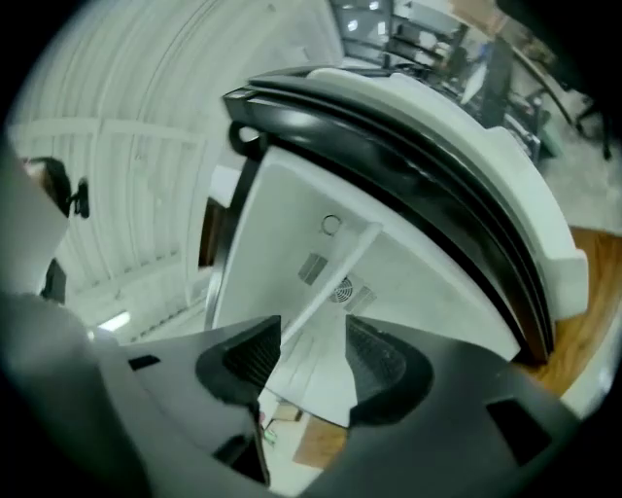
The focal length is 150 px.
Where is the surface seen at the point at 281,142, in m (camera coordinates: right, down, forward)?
(-0.026, -0.095, 0.115)

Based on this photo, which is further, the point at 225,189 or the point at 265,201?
the point at 225,189

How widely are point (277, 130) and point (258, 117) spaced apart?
0.058 feet

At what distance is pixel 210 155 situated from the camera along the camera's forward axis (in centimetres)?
125.1

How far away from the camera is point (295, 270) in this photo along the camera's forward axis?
38.9cm

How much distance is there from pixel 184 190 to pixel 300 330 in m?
1.932

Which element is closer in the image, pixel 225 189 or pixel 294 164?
pixel 294 164

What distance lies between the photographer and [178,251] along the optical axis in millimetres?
1809

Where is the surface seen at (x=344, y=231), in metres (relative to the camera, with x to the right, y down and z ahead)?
(0.079, -0.036, 0.332)

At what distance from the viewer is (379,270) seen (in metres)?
0.327

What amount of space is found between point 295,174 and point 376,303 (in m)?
0.354

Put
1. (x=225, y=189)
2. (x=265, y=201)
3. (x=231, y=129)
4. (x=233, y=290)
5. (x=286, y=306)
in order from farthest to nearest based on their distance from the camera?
(x=225, y=189) → (x=286, y=306) → (x=233, y=290) → (x=265, y=201) → (x=231, y=129)

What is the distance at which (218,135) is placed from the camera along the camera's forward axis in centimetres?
117.1

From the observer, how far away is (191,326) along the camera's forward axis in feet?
7.771

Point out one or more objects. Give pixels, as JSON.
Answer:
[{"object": "shelf", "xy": [335, 275]}, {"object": "door", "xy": [437, 195]}]

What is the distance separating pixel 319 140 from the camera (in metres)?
0.081

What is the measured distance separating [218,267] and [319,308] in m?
0.301

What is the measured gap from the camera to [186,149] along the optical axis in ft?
3.741
